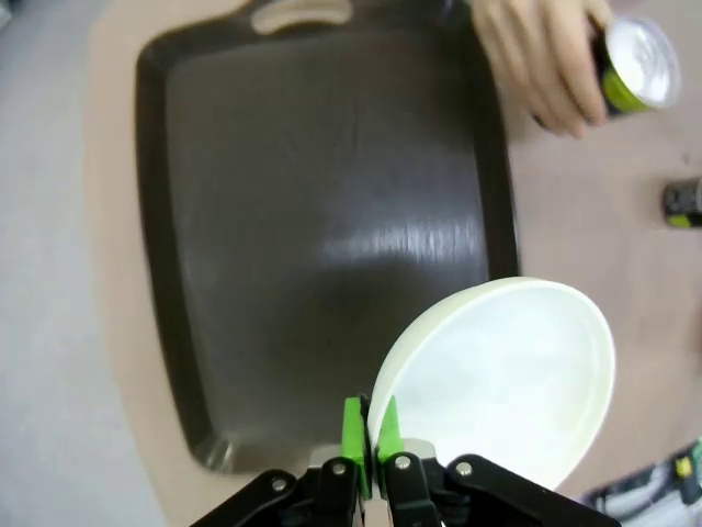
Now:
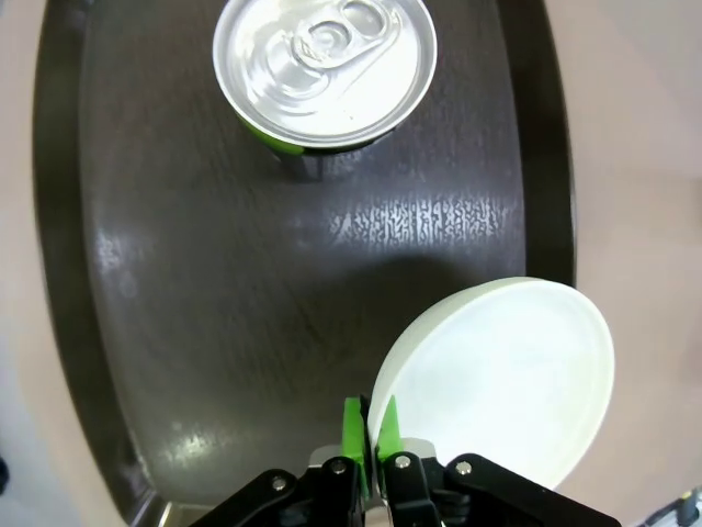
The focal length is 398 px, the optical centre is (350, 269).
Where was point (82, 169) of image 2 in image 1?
[175, 190]
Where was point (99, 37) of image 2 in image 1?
[180, 97]
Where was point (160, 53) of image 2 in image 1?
[229, 111]
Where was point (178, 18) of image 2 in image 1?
[239, 86]
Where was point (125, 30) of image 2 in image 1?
[201, 93]
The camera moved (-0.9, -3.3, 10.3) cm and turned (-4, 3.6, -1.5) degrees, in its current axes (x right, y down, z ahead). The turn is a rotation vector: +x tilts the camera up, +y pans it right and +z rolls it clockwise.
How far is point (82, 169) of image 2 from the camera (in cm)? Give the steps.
In image 1: (175, 190)
Lens distortion: too large to triangulate
Depth by eye: about 19.0 cm
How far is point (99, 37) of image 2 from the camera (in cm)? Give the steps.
In image 1: (180, 97)
Lens distortion: too large to triangulate
Depth by eye: about 17.7 cm
